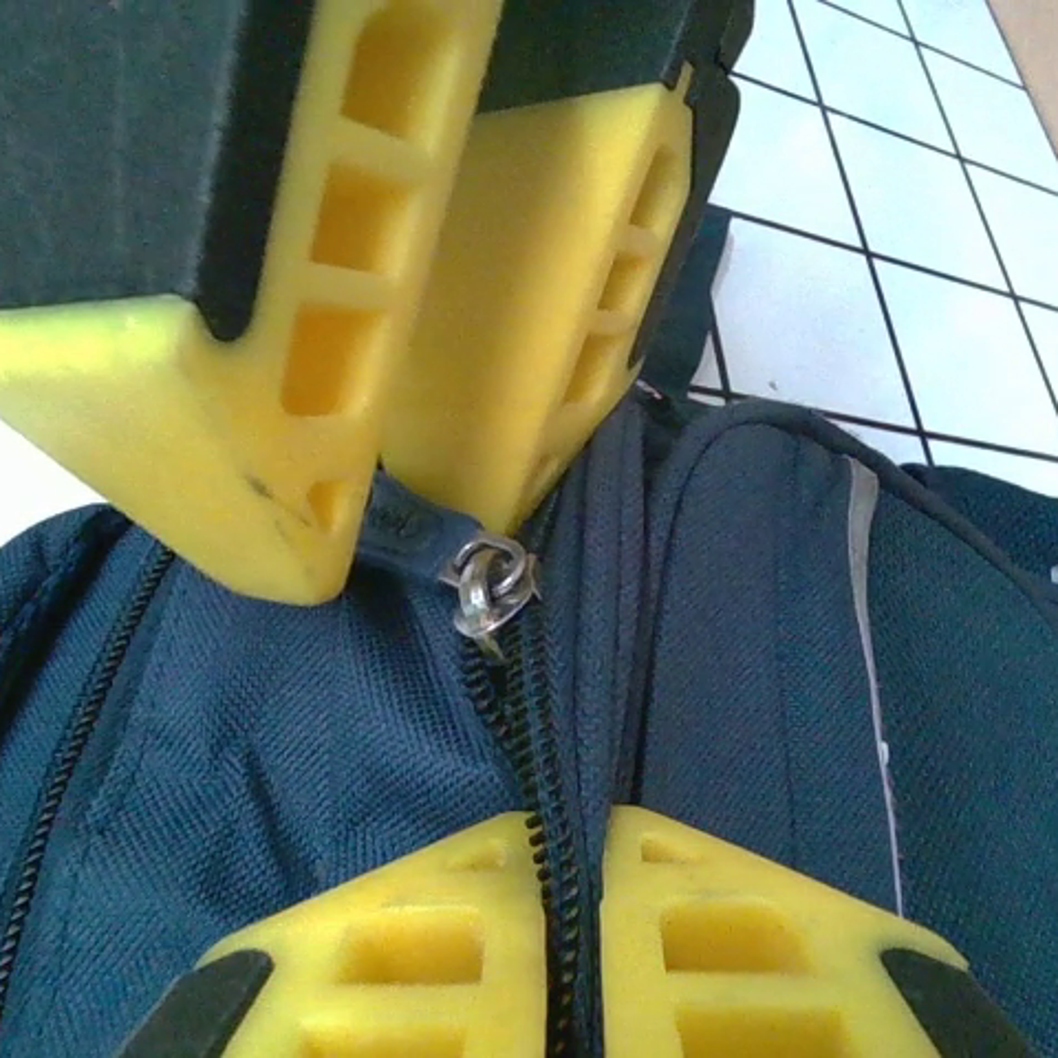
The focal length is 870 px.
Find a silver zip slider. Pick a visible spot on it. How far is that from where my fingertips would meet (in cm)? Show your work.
Where the fingertips would meet: pixel (567, 859), depth: about 9.3 cm
Silver zip slider: pixel (492, 574), depth: about 9.8 cm
Ahead = object depth - fingertip depth = 9.8 - 9.3 = 0.5 cm
Right of the fingertips: about -0.8 cm
Down from the fingertips: about -3.0 cm
Straight-line distance = sqrt(ahead^2 + right^2 + down^2) = sqrt(0.5^2 + (-0.8)^2 + (-3.0)^2) = 3.1 cm
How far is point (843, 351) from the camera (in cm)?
37.0
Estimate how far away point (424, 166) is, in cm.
7.2
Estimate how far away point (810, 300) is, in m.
0.375
